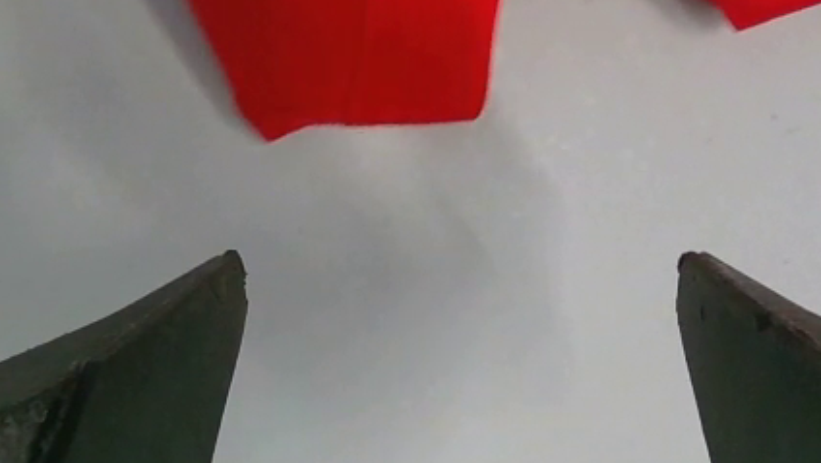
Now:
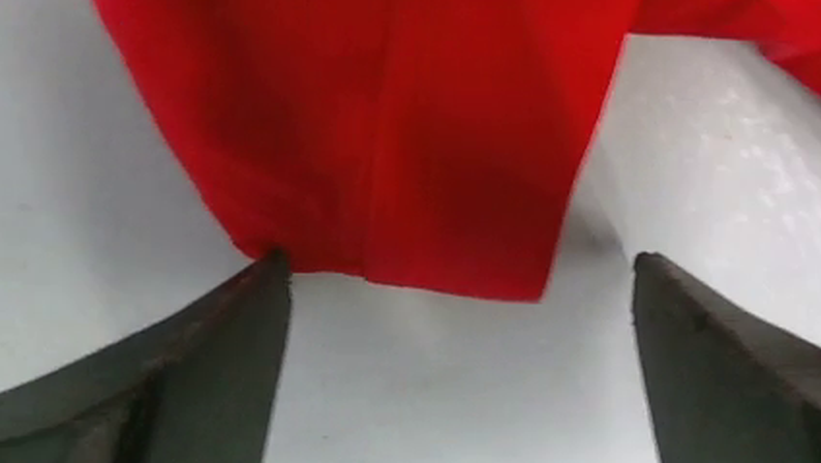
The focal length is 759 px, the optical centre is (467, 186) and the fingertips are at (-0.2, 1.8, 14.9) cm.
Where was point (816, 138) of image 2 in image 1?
out of view
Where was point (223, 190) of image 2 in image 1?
[238, 67]
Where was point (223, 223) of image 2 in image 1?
[238, 100]
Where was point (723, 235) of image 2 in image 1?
[594, 73]
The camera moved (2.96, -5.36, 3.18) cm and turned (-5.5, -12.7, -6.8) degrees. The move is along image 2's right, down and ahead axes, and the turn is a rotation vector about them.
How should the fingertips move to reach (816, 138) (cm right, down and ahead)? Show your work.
In image 1: out of view, so can't triangulate
Estimated depth ≈ 15.6 cm
Right of the camera = (x - centre x) * depth / focal length = (816 - 467) * 15.6 / 759 = 7.2 cm
Down from the camera = (y - centre y) * depth / focal length = (138 - 186) * 15.6 / 759 = -1.0 cm
Offset = (right, down, depth) - fingertips = (7.2, -1.0, 15.6) - (-0.2, 1.8, 14.9) = (7.4, -2.8, 0.7) cm
If I closed now, would that point be between the fingertips? no
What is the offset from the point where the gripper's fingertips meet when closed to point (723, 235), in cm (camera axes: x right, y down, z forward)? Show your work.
In image 1: (594, 73)
Lens distortion: small
Corrected for the turn = (594, 73) rotated by (5.5, 12.7, 6.8) degrees = (799, 15)
Shift in y = 15 - 235 = -220 px
Pixels from centre = 15 - 186 = -171 px
Depth = (focal length * move down - pixels from centre * move ahead) / shift = (759 * (-5.36) - (-171) * 3.18) / (-220) = (-4068.24 - (-543.78)) / (-220) = -3524.46 / (-220) = 16.0 cm
Right of the camera = (x - centre x) * depth / focal length = (723 - 467) * 16.0 / 759 = 5.4 cm
Down from the camera = (y - centre y) * depth / focal length = (235 - 186) * 16.0 / 759 = 1.0 cm
Offset = (right, down, depth) - fingertips = (5.4, 1.0, 16.0) - (-0.2, 1.8, 14.9) = (5.6, -0.8, 1.1) cm
If I closed now, would that point be between the fingertips? no
